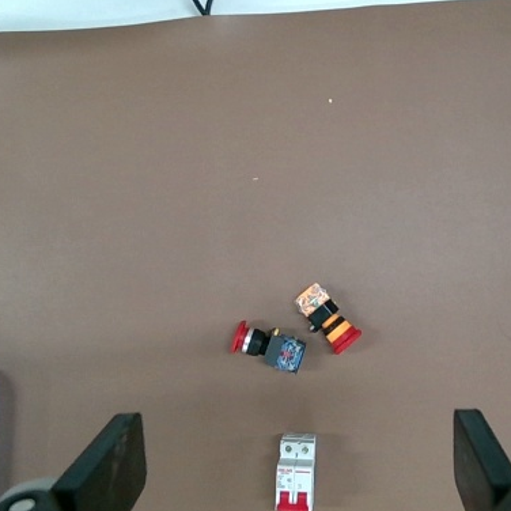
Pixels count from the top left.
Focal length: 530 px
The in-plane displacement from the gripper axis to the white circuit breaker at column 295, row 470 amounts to 2 cm left and 22 cm down.
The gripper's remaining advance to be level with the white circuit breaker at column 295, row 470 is 33 cm.
